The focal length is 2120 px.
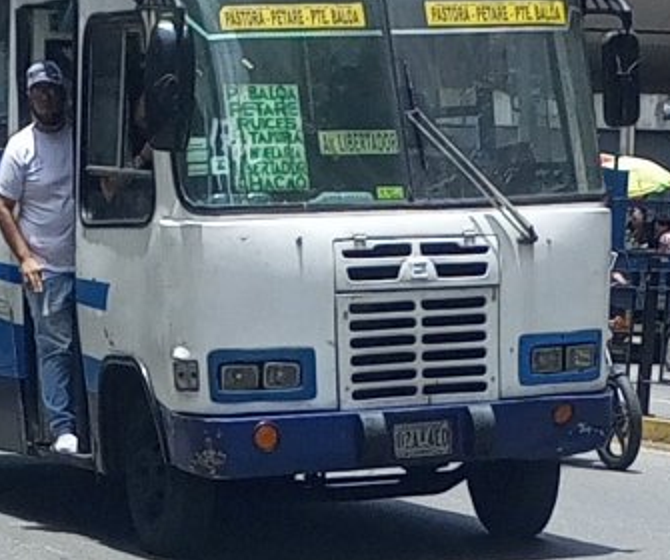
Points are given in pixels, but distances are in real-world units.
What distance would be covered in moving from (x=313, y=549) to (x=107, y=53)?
2604mm

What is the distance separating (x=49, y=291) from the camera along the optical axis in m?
10.2

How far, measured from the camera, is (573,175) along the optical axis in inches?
386

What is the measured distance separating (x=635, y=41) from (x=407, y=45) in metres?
1.17

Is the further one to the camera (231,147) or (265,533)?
(265,533)

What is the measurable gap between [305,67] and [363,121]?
0.35 meters

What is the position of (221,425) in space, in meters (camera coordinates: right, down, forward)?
(-0.48, 0.62, 9.02)

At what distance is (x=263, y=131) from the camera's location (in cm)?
924

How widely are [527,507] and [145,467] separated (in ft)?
6.23

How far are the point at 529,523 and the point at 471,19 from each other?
2.50 m

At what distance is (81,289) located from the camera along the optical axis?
10066mm

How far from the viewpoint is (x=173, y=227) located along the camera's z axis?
9153 mm

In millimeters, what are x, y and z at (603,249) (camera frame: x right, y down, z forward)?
(1227, -143, 9801)

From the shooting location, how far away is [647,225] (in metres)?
30.9

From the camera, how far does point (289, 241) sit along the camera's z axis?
910cm

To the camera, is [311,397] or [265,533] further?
[265,533]

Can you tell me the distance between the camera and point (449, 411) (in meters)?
9.40

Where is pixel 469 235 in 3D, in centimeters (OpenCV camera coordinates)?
(59, -20, 940)

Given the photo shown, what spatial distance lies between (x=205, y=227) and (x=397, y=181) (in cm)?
92

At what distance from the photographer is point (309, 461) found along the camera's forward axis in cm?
917
